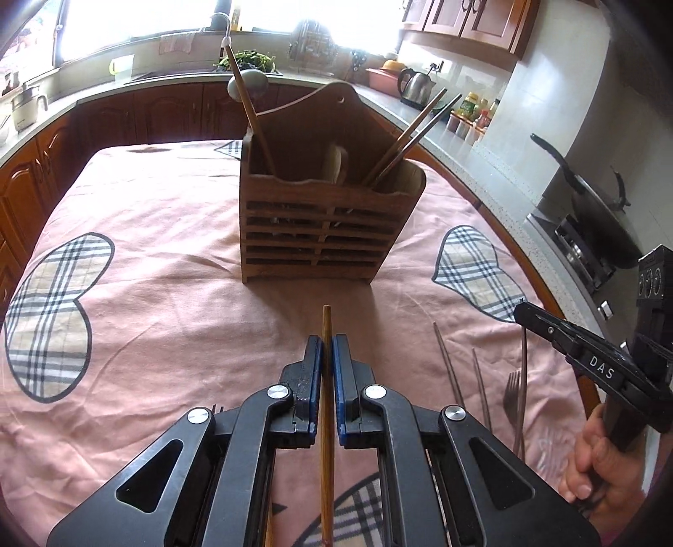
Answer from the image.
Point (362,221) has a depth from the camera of 21.4 centimetres.
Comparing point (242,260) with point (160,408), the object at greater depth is point (242,260).
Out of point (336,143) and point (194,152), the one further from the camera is point (194,152).
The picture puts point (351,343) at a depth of 23.1 centimetres.
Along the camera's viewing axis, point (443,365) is 23.5 centimetres out.
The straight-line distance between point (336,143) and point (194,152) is 32.2 centimetres.
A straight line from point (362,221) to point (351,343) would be 10.9 centimetres long.
